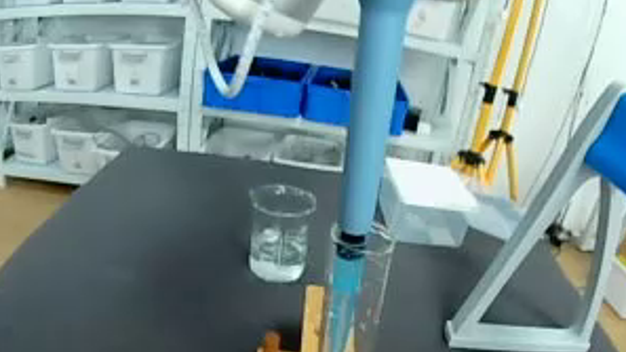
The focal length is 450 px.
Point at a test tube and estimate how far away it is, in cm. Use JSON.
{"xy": [361, 258], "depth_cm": 13.3}
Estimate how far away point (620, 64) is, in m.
2.209
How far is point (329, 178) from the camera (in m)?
0.714
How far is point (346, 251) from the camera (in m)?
0.133
